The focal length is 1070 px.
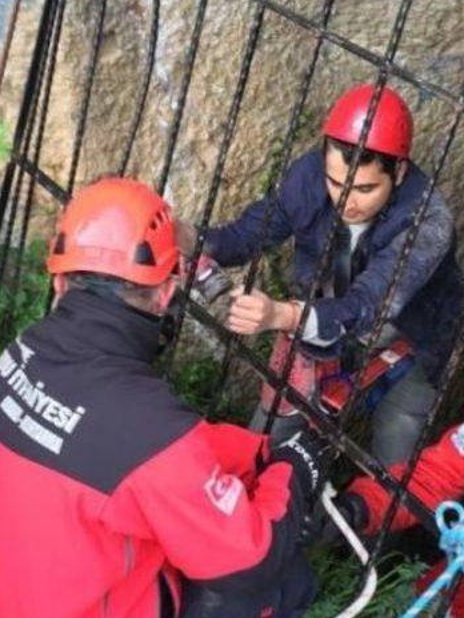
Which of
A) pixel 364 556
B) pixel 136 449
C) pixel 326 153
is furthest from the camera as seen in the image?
pixel 326 153

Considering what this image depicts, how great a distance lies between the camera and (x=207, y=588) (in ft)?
8.94

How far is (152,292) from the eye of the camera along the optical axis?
8.87 ft

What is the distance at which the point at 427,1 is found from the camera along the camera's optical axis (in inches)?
155

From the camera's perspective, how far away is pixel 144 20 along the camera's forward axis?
12.8ft

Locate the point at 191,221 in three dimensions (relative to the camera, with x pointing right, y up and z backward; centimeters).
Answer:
(-16, 34, -423)

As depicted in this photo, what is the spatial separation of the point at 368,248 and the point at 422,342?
1.53 feet

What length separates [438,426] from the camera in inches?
220

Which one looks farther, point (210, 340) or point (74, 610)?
point (210, 340)

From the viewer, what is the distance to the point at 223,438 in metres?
2.99

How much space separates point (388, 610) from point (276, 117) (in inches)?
75.3

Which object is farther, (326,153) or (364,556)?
(326,153)

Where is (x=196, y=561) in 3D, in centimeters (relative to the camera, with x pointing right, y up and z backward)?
(-8, -59, -248)

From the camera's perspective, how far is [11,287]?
4.25 meters

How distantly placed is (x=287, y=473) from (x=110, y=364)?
0.61 m

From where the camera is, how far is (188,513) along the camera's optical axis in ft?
7.87

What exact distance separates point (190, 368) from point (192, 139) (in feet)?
3.13

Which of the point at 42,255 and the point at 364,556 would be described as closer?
the point at 364,556

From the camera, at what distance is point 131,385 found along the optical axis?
2491 mm

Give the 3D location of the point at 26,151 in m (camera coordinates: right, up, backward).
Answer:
(-0.76, 0.58, -3.97)

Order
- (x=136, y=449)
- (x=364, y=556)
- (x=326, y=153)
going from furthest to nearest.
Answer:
1. (x=326, y=153)
2. (x=364, y=556)
3. (x=136, y=449)

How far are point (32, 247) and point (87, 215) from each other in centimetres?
164

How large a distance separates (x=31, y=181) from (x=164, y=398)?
5.80ft
